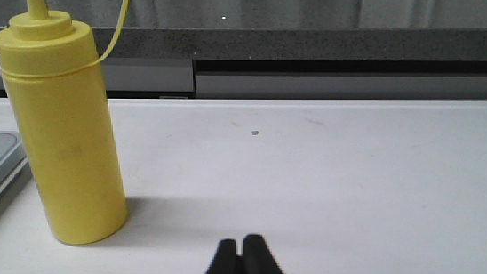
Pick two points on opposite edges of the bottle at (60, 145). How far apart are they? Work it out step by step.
Actual size ~ 17.3 cm
Opposite edges: (59, 239), (62, 11)
Apparent size = sqrt((62 - 59)**2 + (239 - 11)**2) = 228 px
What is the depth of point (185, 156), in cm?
46.6
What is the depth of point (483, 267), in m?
0.327
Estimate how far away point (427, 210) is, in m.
0.384
